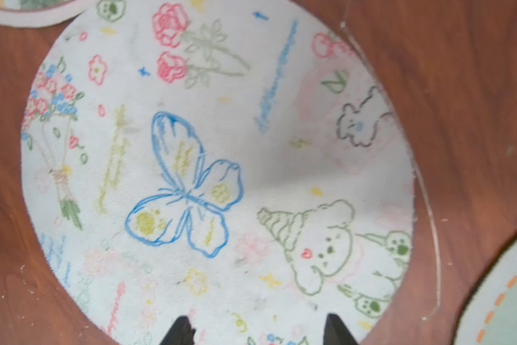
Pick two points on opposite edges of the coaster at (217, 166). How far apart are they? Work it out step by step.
Real span ≈ 17.4 cm
Edge pixels: (69, 292), (365, 67)
Apparent span = √((365 - 69)² + (292 - 67)²) = 372 px
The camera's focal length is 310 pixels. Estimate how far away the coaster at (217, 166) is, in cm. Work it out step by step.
Depth = focal length × real span / apparent span = 310 × 17.4 / 372 = 14.5 cm
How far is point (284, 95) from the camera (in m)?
0.124
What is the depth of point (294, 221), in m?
0.132
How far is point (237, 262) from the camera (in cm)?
14.0
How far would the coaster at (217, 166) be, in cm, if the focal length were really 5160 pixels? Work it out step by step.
Depth = focal length × real span / apparent span = 5160 × 17.4 / 372 = 241.4 cm
